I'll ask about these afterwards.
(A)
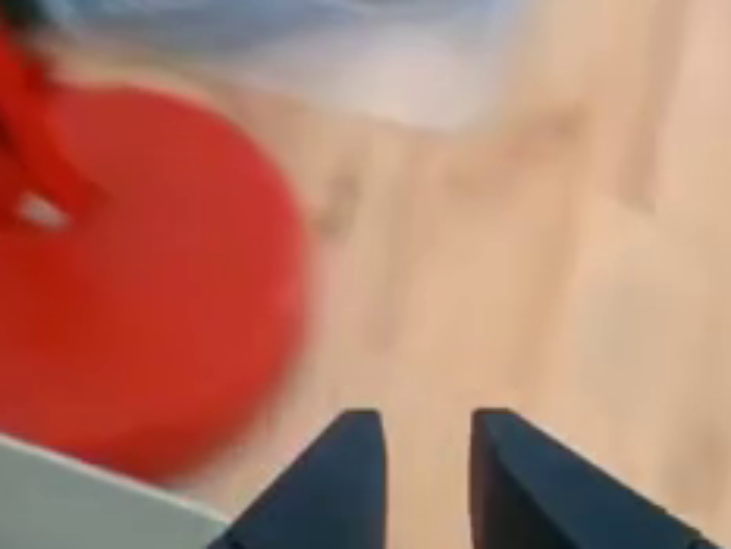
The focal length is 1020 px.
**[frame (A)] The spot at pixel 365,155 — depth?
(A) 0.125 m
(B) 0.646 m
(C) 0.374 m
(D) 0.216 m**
(C)

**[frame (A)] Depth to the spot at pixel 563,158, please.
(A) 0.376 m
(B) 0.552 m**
(A)

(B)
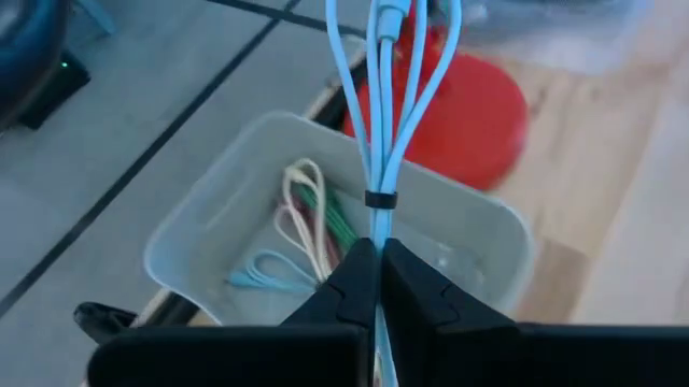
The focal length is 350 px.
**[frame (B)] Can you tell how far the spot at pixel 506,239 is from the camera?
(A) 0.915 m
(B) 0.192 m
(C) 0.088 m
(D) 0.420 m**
(B)

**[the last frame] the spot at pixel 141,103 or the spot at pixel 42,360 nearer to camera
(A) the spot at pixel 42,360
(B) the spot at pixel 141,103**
(A)

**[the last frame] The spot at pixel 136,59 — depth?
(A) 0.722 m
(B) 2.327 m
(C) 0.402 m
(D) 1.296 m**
(B)

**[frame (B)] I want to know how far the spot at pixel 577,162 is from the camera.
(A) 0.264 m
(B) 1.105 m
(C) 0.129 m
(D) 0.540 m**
(A)

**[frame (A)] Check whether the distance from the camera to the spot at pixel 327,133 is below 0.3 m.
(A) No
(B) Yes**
(A)

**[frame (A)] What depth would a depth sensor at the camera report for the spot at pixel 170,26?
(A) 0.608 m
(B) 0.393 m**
(B)

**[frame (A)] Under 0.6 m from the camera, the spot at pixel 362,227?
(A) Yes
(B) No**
(A)

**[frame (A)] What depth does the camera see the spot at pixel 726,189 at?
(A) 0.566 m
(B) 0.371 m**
(B)

